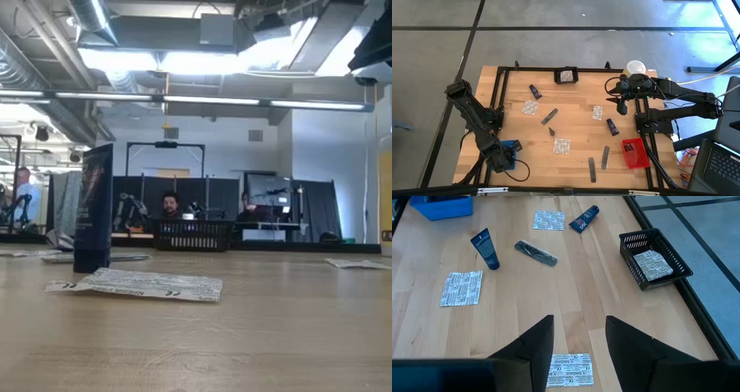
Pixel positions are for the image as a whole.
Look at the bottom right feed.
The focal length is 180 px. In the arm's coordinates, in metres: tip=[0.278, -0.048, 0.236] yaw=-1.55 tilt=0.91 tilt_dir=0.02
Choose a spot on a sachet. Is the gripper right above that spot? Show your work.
Sachet: at (569, 370)
Going straight down, the gripper lands at: (569, 375)
Error right in the image ≈ 0.000 m
Error up in the image ≈ 0.008 m
Image right, in the arm's axes = (cos(yaw), sin(yaw)) = (cos(-1.55), sin(-1.55)) = (0.021, -1.000)
Image up, in the arm's axes = (-sin(yaw), cos(yaw)) = (1.000, 0.021)
Move = error right · image right + error up · image up = 0.000 · (0.021, -1.000) + 0.008 · (1.000, 0.021) = (0.008, 0.000) m
New position = tip + move = (0.278, -0.048) + (0.008, 0.000) = (0.286, -0.048) m
Distance to move = √(0.008² + 0.000²) = 0.008 m
Lined up (within 0.02 m)? 0.008 < 0.02, so yes
